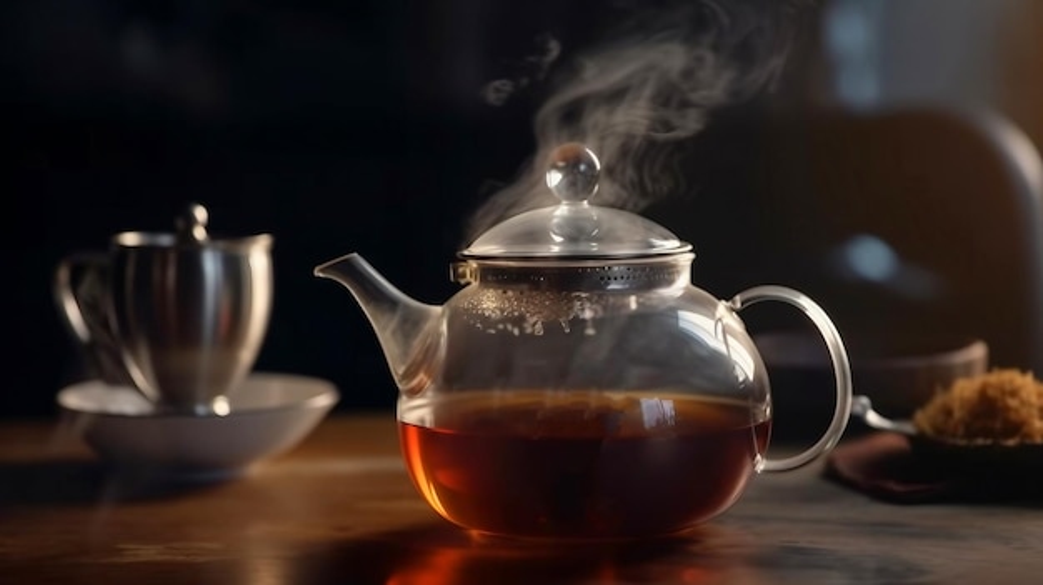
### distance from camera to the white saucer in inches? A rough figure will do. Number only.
39

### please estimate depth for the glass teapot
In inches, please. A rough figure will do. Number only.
34

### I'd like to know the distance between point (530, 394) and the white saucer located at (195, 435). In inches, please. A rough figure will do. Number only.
7

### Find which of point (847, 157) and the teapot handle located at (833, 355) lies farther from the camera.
point (847, 157)

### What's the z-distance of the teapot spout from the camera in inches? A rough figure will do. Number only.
36

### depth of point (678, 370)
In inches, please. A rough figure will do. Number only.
34

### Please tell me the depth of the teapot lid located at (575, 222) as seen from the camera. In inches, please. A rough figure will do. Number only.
35

